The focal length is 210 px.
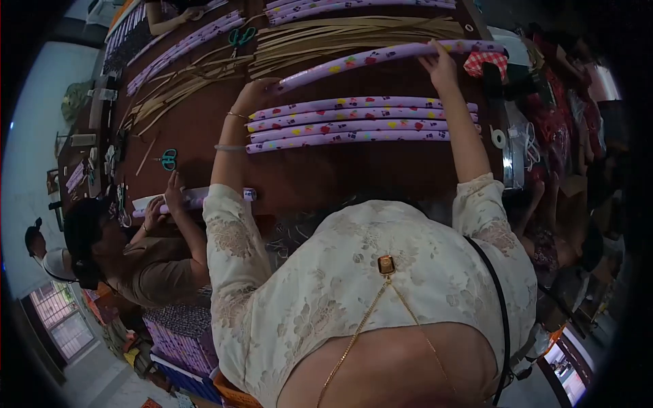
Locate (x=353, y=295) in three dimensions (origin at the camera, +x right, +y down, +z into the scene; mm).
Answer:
(33, 88, 195)

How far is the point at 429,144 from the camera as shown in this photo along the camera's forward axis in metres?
0.59

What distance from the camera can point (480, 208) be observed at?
257 millimetres

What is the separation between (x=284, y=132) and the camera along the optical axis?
1.807 ft

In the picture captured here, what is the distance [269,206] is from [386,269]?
478 millimetres

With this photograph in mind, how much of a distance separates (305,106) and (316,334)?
1.772 feet

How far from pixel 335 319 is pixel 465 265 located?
14.5 centimetres

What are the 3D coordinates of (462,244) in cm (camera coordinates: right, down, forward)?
(15.9, 4.2, 19.2)

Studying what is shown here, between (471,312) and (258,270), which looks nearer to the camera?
(471,312)

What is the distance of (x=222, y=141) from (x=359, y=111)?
36.0 centimetres

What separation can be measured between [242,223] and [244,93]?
0.889 ft

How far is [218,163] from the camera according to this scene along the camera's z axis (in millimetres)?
362

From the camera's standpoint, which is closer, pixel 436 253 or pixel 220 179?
pixel 436 253

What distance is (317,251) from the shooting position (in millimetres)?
248

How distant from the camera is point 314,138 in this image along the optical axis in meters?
0.54

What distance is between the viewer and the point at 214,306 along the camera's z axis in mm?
218

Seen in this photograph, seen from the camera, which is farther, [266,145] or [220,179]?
[266,145]

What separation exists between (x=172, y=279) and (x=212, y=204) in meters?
0.36

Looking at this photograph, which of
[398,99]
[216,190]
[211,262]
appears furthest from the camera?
[398,99]

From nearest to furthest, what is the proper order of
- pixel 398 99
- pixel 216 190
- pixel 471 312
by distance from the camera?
pixel 471 312 < pixel 216 190 < pixel 398 99

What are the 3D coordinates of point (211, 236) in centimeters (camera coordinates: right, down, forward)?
(-17.6, 4.6, 30.4)

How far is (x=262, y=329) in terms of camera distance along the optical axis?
0.18 meters

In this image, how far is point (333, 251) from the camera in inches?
9.69
